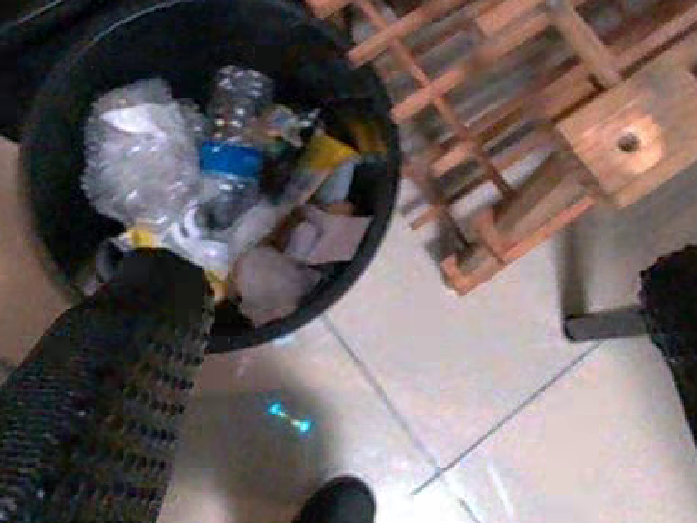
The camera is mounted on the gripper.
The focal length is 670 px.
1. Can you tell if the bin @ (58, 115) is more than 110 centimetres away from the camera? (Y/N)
N
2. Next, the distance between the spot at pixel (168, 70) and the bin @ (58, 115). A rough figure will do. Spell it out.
Nine centimetres
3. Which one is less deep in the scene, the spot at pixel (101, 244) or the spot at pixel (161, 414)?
The spot at pixel (161, 414)
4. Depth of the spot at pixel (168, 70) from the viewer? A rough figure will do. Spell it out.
Fifty-two centimetres
